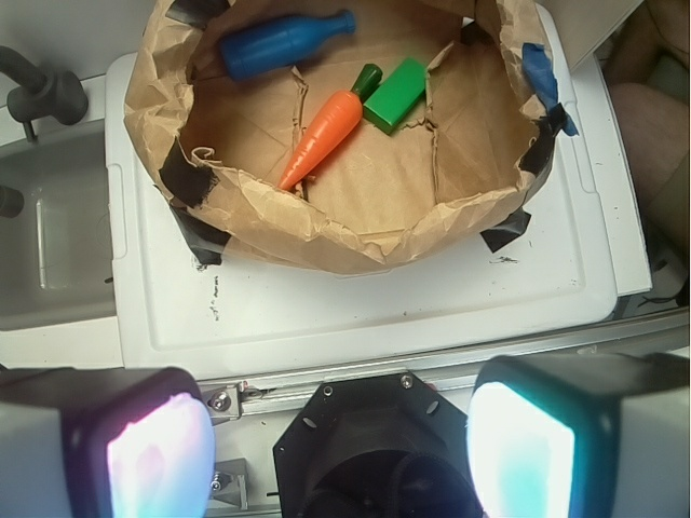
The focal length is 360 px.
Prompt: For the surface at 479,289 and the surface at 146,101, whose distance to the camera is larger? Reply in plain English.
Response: Comparing the surface at 479,289 with the surface at 146,101, the object at greater depth is the surface at 479,289.

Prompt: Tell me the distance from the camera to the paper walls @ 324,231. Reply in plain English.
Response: The distance from the camera to the paper walls @ 324,231 is 16.6cm.

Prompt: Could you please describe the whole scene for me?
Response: An open brown paper container, patched with dark tape, sits on a white plastic surface and holds a few colourful objects, including a toy carrot. A grey sink with a dark tap is on the left, and part of a person's bare skin shows at the right edge. The gripper's two brightly glowing fingers are at the bottom of the view.

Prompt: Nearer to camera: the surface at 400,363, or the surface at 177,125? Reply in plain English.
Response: Of the surface at 400,363 and the surface at 177,125, the one in front from the camera's view is the surface at 177,125.

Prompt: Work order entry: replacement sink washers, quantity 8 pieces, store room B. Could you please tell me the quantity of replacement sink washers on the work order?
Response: The work order lists 8 pieces.

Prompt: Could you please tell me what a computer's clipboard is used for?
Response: A clipboard temporarily holds copied or cut content so that it can be pasted elsewhere.

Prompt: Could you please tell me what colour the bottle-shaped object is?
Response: The bottle-shaped object is blue.

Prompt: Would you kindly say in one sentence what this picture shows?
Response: The picture shows a gripper's view of a brown paper container with several toy-like items inside, set on a white surface beside a sink.

